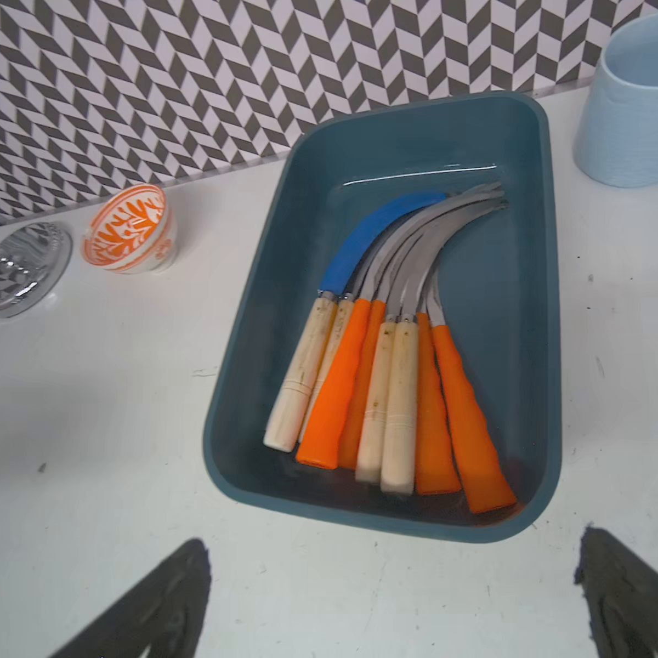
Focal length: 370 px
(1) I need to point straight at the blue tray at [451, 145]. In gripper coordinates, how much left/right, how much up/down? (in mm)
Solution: It's 90 millimeters right and 83 millimeters up in the gripper's frame.
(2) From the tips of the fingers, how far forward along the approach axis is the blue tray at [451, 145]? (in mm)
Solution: 355 millimeters forward.
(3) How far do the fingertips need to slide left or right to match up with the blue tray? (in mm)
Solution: Roughly 90 millimeters right.
